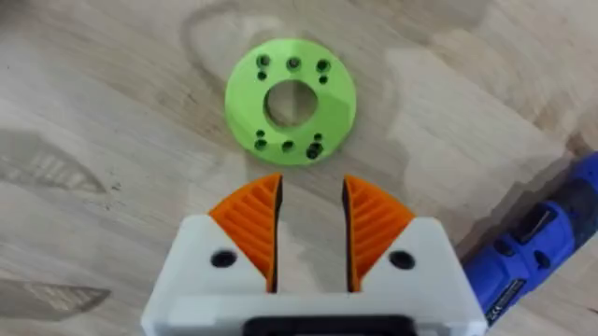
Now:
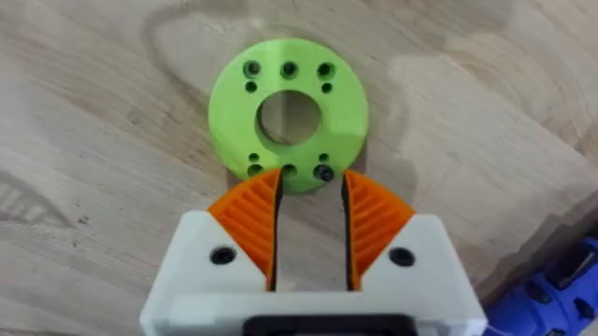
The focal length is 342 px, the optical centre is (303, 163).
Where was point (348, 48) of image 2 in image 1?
[340, 39]
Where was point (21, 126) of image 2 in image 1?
[67, 106]
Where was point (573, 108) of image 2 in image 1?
[530, 90]
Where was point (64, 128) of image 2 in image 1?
[102, 107]
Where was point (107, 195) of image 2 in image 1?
[137, 165]
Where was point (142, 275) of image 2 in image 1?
[165, 236]
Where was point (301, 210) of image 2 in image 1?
[301, 178]
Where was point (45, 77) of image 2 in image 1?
[88, 64]
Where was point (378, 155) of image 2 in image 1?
[366, 130]
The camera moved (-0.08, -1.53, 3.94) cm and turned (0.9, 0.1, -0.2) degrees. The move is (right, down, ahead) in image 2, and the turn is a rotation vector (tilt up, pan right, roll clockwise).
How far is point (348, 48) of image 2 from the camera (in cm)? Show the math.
In image 1: (340, 39)
Lens distortion: small
With the camera's turn undone = (340, 39) rotated by (-0.9, -0.1, 0.2) degrees = (340, 45)
Shift in x = 340 - 348 = -8 px, too small to triangulate
Estimated depth ~ 18.7 cm
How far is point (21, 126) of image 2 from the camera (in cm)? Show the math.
In image 1: (67, 106)
Lens distortion: small
With the camera's turn undone = (67, 106) rotated by (-0.9, -0.1, 0.2) degrees = (67, 111)
Shift in x = 67 - 21 = 46 px
Pixels from centre = 67 - 303 = -236 px
Depth = (focal length * move right - pixels from centre * move ahead) / shift = (342 * (-0.08) - (-236) * 3.94) / 46 = (-27.36 - (-929.84)) / 46 = 902.48 / 46 = 19.6 cm
